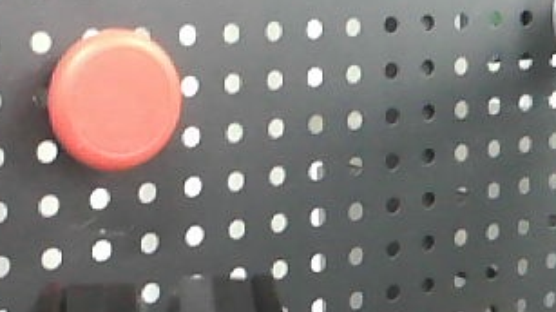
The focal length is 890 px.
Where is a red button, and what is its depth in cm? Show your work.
Pixel: (113, 98)
Endpoints: (115, 29), (115, 169)
Size in the image = 169 − 29 = 140 px
True size ≈ 4.0 cm
Distance from the camera = focal length × true size / size in the image = 890 × 4.0 / 140 = 25.4 cm
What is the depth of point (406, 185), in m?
0.325
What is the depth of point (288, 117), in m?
0.299
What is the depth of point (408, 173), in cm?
32.5
